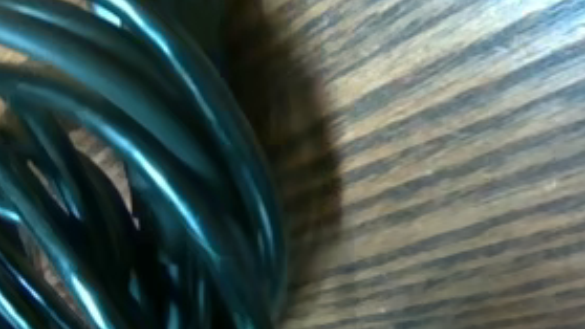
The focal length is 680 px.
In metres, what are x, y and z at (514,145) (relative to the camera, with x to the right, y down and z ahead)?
(0.025, -0.002, 0.082)

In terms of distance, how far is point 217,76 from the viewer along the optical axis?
0.287 feet

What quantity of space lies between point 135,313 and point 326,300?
0.03 metres

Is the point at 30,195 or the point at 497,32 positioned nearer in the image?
the point at 497,32

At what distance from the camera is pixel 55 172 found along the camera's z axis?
10.3 centimetres

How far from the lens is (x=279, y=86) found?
0.10 meters

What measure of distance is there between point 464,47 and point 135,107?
40 mm

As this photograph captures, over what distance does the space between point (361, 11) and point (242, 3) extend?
19mm

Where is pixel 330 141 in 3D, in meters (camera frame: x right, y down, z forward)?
(0.005, -0.003, 0.097)

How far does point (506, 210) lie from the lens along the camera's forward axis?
3.38 inches

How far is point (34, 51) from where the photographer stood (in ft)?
0.28

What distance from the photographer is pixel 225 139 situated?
0.290 ft

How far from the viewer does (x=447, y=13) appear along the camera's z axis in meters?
0.08

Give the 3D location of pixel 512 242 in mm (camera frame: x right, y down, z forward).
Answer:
(27, 10, 87)

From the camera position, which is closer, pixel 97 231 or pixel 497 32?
pixel 497 32

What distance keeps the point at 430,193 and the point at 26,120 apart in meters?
0.06

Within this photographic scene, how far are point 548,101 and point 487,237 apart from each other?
19 mm

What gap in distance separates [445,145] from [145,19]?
4.1 cm

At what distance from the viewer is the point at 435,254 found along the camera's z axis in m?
0.09

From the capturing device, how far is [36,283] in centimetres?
12.3
